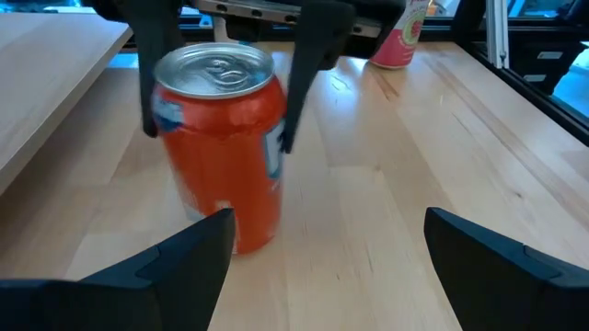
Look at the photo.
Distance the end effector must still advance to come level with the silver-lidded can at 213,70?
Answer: About 2 inches.
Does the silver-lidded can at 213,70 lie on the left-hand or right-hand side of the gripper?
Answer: Left.
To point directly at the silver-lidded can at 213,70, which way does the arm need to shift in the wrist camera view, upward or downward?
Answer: Up.
